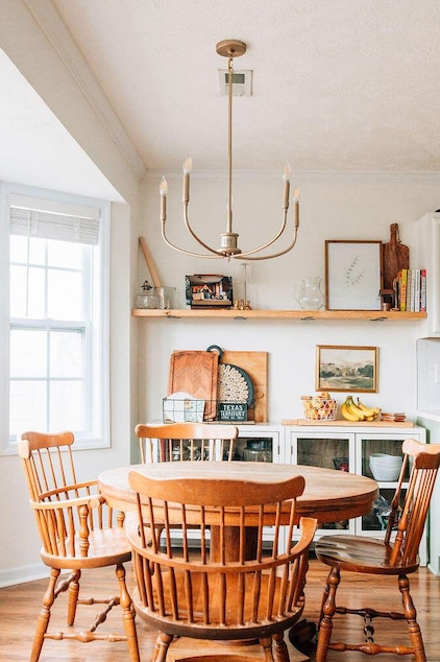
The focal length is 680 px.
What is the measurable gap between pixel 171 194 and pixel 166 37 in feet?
7.08

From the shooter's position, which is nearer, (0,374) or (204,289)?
(0,374)

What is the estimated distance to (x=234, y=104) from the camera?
144 inches

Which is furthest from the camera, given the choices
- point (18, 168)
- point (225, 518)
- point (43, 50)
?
point (18, 168)

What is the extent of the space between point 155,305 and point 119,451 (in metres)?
1.05

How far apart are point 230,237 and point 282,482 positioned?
1.15 meters

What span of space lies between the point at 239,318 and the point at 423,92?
6.73 ft

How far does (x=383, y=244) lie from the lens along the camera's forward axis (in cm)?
491

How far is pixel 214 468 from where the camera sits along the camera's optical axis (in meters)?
3.01

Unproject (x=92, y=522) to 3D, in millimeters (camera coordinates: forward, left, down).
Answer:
(2889, 541, 811)

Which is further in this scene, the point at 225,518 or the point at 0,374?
the point at 0,374

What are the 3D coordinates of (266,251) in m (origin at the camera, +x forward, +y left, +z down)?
(4.95, -0.34, -0.58)

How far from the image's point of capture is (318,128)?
4066 millimetres

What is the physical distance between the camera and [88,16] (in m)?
2.74

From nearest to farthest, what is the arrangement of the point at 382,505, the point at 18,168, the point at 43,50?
the point at 43,50 → the point at 18,168 → the point at 382,505

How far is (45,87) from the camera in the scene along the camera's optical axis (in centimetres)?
278

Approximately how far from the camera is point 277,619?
2.09 meters

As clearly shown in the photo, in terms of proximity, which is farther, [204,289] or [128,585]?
[204,289]

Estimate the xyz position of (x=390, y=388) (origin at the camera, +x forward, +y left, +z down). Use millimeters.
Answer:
(4899, -1223, 416)

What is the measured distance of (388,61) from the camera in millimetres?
3103

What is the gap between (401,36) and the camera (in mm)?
2855

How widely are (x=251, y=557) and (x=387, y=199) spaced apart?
2.90 meters

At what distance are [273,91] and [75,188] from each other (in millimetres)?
1374
